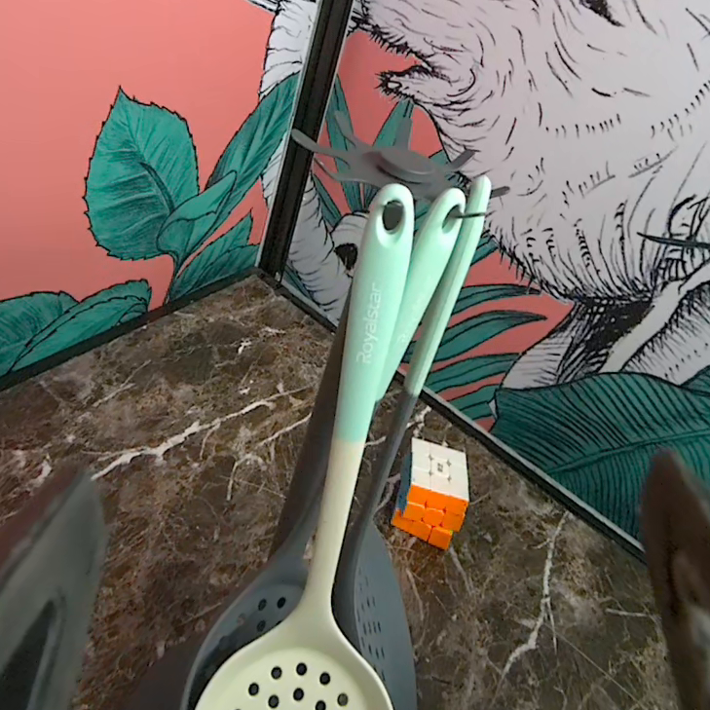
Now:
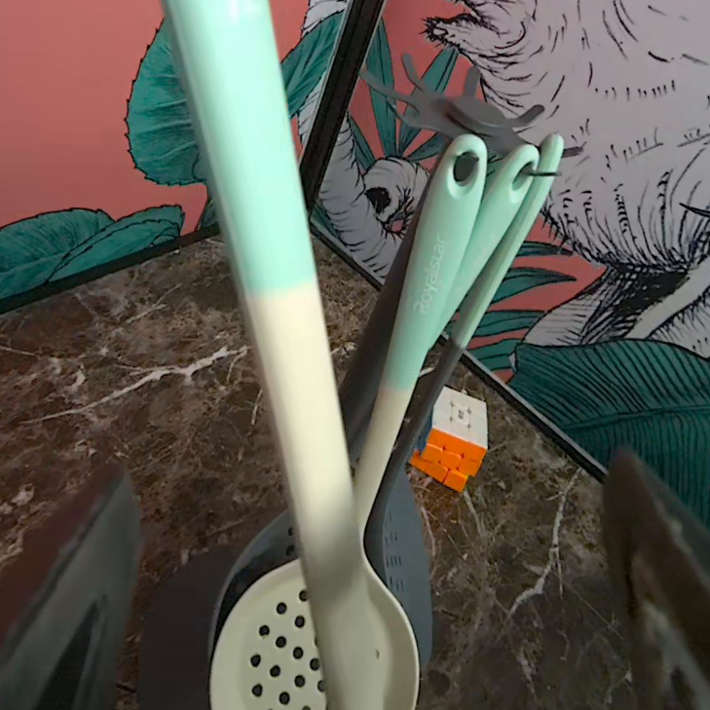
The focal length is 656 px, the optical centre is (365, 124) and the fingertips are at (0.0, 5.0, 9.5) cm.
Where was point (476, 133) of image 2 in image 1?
[404, 182]
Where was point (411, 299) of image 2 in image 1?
[354, 351]
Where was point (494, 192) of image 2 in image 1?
[424, 238]
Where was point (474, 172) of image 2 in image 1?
[402, 220]
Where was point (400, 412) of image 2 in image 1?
[356, 462]
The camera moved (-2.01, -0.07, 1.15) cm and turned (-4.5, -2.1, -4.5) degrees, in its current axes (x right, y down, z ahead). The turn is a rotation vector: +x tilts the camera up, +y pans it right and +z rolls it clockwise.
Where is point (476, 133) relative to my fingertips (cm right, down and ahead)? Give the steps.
Same point in image 1: (404, 182)
Lens distortion: small
Corrected for the turn = (404, 182) rotated by (4.5, 2.1, 4.5) degrees = (425, 134)
Shift in x = 425 − 476 = -51 px
Pixels from centre = 425 − 365 = 60 px
Depth = (focal length × move right − pixels from centre × move ahead) / shift = (656 × (-2.01) − 60 × 1.15) / (-51) = (-1318.56 − 69) / (-51) = -1387.56 / (-51) = 27.2 cm
Right of the camera = (x − centre x) × depth / focal length = (476 − 365) × 27.2 / 656 = 4.6 cm
Down from the camera = (y − centre y) × depth / focal length = (133 − 124) × 27.2 / 656 = 0.4 cm
Offset = (right, down, depth) − fingertips = (4.6, 0.4, 27.2) − (0.0, 5.0, 9.5) = (4.6, -4.6, 17.7) cm
Would the fingertips close on that exact spot? no
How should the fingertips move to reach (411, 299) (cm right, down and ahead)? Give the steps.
Same point in image 1: (354, 351)
Lens distortion: small
Corrected for the turn = (354, 351) rotated by (4.5, 2.1, 4.5) degrees = (363, 294)
Shift in x = 363 − 411 = -48 px
Pixels from centre = 363 − 365 = -2 px
Depth = (focal length × move right − pixels from centre × move ahead) / shift = (656 × (-2.01) − (-2) × 1.15) / (-48) = (-1318.56 − (-2.3)) / (-48) = -1316.26 / (-48) = 27.4 cm
Right of the camera ≈ 1.9 cm
Down from the camera ≈ 6.9 cm
Offset = (right, down, depth) − fingertips = (1.9, 6.9, 27.4) − (0.0, 5.0, 9.5) = (1.9, 1.9, 17.9) cm
Would the fingertips close on that exact spot? no
